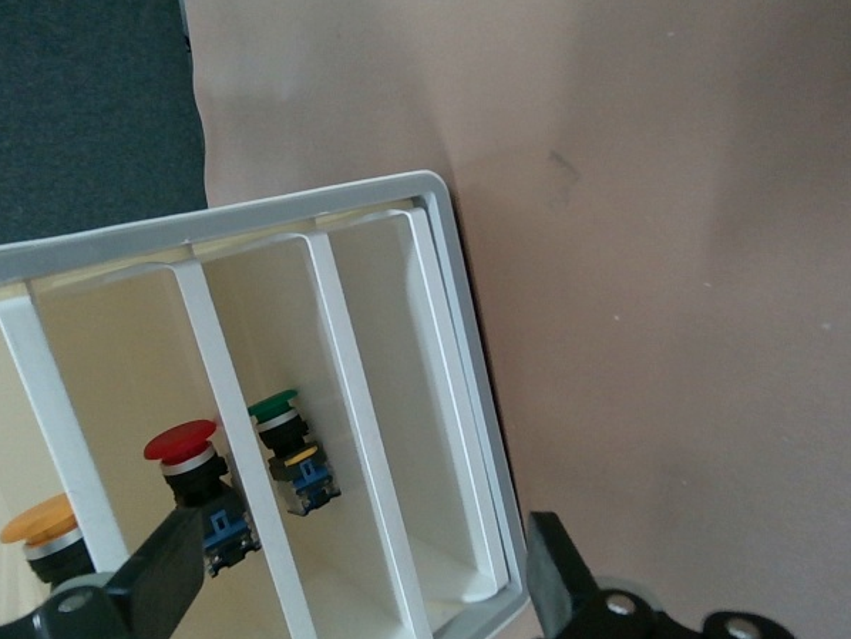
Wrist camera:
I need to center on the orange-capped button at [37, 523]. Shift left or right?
left
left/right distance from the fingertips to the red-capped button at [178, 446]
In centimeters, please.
10.5 cm to the left
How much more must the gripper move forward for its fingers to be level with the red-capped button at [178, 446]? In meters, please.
0.122 m
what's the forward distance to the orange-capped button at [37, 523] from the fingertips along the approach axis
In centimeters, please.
7.0 cm
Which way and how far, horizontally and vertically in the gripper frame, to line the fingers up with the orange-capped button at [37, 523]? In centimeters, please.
14.7 cm to the left, then 2.6 cm down
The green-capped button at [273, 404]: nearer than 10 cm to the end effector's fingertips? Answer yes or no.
no
